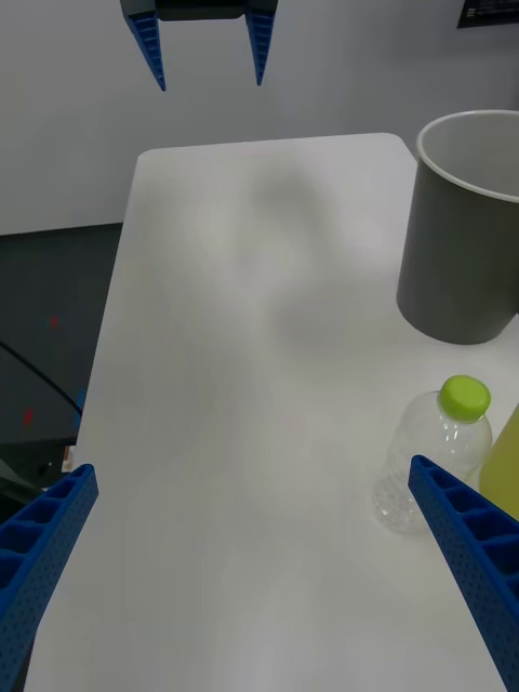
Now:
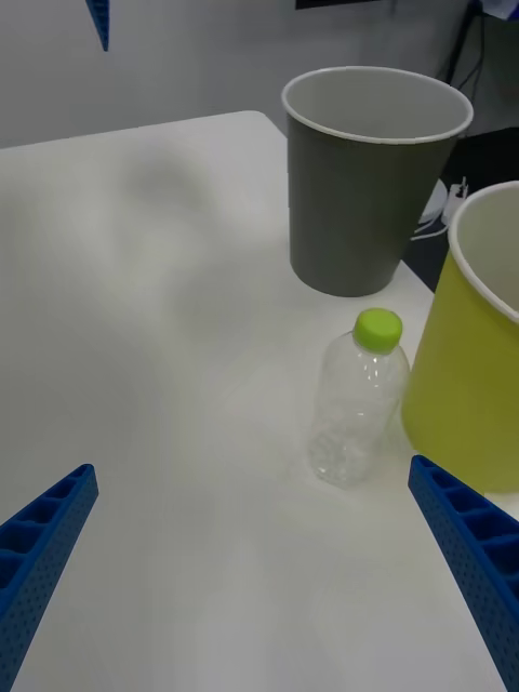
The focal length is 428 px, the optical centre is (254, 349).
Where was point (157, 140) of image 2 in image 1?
[290, 155]
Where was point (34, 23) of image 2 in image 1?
[202, 36]
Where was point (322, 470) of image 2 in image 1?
[384, 513]
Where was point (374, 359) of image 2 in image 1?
[455, 425]
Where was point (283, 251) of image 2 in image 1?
[392, 284]
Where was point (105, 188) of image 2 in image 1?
[234, 198]
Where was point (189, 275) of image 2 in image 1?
[295, 293]
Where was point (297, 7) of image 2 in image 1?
[461, 25]
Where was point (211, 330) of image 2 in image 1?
[305, 351]
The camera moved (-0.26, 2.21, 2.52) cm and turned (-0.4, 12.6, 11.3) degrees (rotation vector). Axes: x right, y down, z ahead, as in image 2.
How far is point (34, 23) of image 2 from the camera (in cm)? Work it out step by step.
Same point in image 1: (202, 36)
Lens distortion: too large to triangulate
Depth by eye ≈ 134.4 cm
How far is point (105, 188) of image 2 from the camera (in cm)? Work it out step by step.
Same point in image 1: (234, 198)
Lens distortion: small
With the camera's turn undone = (234, 198) rotated by (0.4, -12.6, -11.3) degrees = (106, 205)
Disparity in y = 205 - 188 = 17 px
Pixels from centre = 205 - 349 = -144 px
Depth = (focal length * move down - pixels from centre * move ahead) / disparity = (428 * 2.21 - (-144) * 2.52) / 17 = (945.88 - (-362.88)) / 17 = 1308.76 / 17 = 77.0 cm
